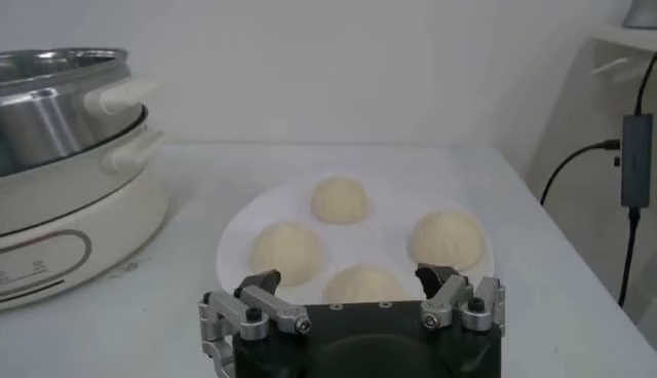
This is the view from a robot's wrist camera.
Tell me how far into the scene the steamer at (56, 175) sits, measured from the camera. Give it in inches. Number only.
13.0

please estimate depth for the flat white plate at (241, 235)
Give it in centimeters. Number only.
42.9

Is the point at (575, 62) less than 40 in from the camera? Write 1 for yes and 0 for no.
1

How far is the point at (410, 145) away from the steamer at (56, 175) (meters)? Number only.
0.570

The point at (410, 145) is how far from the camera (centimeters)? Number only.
69.2

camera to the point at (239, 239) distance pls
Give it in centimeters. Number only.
42.0

